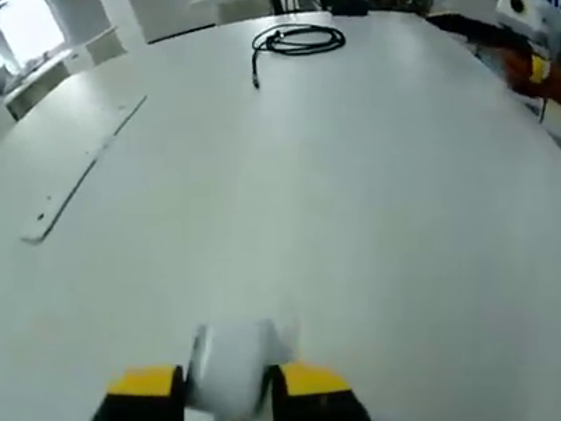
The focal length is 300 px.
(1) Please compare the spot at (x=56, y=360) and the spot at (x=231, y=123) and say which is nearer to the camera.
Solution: spot at (x=56, y=360)
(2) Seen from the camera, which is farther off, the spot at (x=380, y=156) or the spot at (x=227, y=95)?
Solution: spot at (x=227, y=95)
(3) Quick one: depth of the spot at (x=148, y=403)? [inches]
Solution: 2.8
